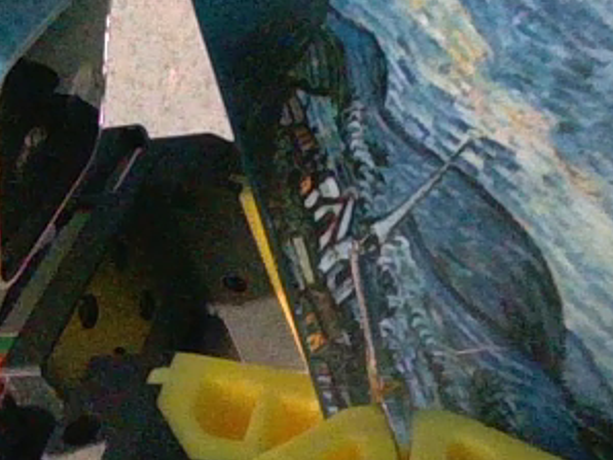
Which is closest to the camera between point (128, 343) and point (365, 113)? point (365, 113)
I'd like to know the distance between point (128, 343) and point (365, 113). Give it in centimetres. 7.9
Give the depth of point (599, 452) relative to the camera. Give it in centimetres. 8.4
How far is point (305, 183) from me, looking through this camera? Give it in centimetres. 12.8
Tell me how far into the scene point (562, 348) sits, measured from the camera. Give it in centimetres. 8.8
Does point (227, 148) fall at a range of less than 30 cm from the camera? yes
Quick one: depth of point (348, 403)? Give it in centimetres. 11.8
